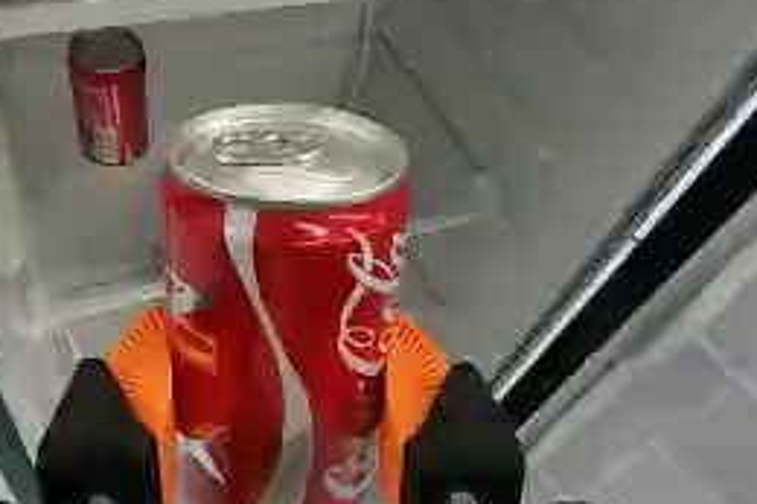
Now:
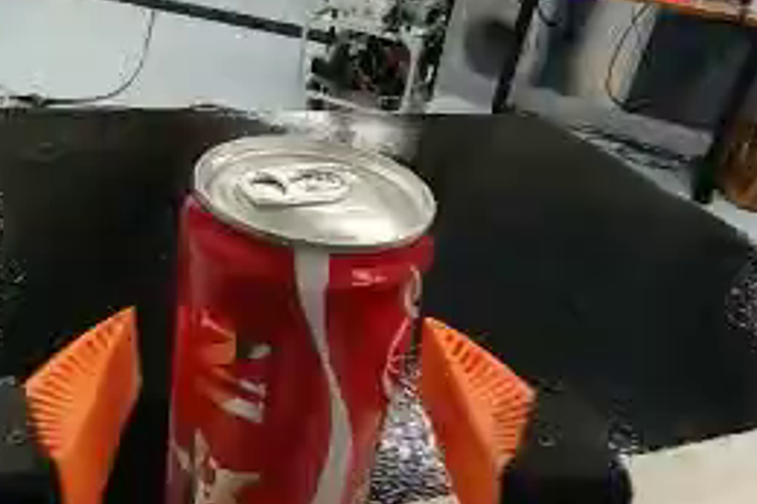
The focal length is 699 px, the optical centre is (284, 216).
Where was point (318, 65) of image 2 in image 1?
out of view
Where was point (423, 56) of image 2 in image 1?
out of view
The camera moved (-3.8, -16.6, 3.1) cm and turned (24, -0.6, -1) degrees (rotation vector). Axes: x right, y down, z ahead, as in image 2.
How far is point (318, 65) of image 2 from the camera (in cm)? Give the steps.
Match in image 1: out of view, so can't triangulate
Depth by eye ≈ 307.9 cm
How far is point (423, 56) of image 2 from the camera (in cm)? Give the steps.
Match in image 1: out of view, so can't triangulate
Depth by eye ≈ 296.9 cm
